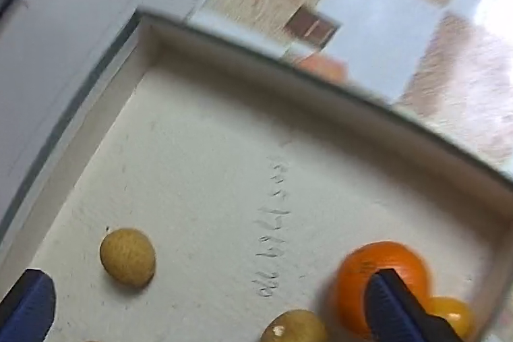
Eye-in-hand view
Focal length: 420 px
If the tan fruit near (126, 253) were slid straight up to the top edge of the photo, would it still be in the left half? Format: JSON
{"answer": "yes"}
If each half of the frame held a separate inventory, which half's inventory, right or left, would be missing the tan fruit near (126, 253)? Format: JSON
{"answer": "right"}
